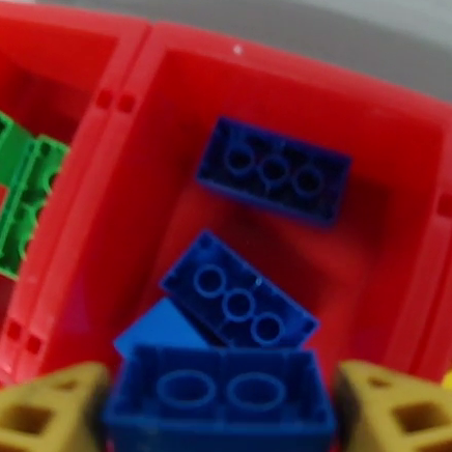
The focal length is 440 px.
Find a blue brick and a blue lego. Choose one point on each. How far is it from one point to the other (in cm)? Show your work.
Blue brick: pixel (220, 414), depth ~ 8.1 cm
Blue lego: pixel (210, 282), depth ~ 17.8 cm
Offset across the image ~ 0.7 cm
Depth offset = 17.8 - 8.1 = 9.7 cm
Straight-line distance = sqrt(offset across the image**2 + depth offset**2) = sqrt(0.7**2 + 9.7**2) = 9.7 cm
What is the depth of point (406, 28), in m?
0.226
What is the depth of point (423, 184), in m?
0.142
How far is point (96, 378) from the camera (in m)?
0.083
